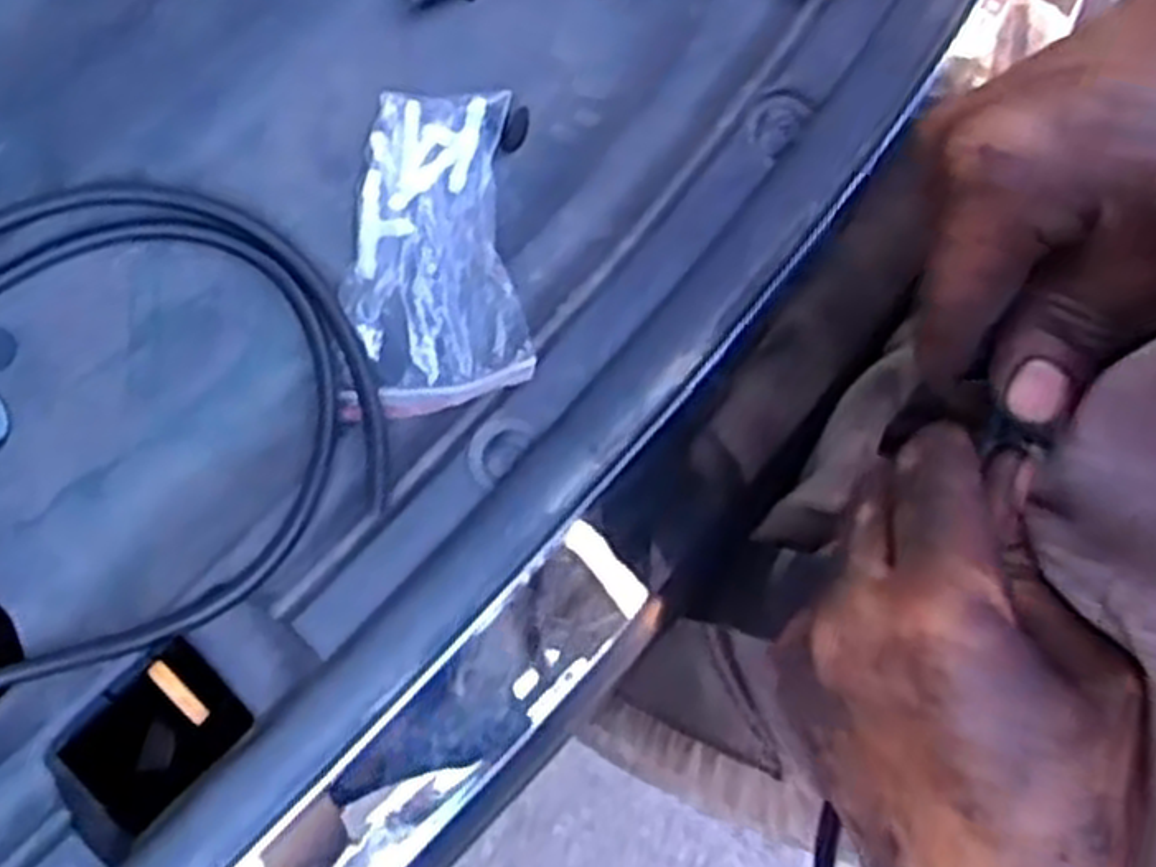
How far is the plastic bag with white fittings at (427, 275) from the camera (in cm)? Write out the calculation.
Opposite edges: (404, 93), (435, 414)
Real span ≈ 11.0 cm
Apparent span = √((435 - 404)² + (414 - 93)²) = 322 px
Focal length ≈ 1210 px
Distance = focal length · real span / apparent span = 1210 · 11.0 / 322 = 41.3 cm
